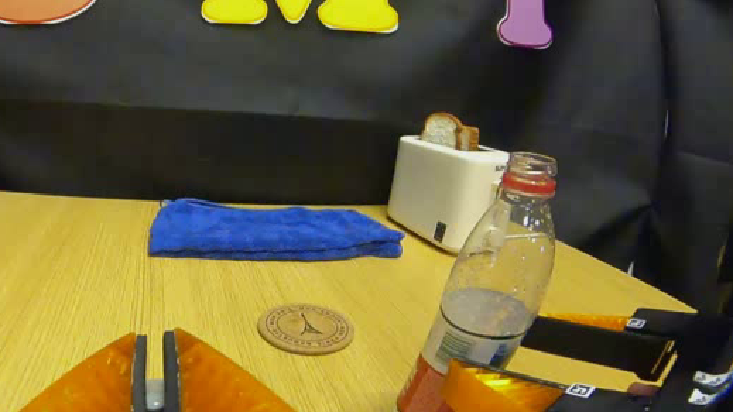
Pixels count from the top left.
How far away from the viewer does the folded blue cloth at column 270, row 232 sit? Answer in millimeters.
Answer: 565 mm from the camera.
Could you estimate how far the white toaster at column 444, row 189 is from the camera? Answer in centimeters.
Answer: That's 65.1 cm.
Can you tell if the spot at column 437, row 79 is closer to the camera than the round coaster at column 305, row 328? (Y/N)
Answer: N
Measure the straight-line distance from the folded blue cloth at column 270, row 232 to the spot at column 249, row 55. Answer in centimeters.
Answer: They're about 32.6 cm apart.
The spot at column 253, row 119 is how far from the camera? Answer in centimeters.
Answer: It's about 67.7 cm away.
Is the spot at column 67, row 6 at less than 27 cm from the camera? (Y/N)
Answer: N
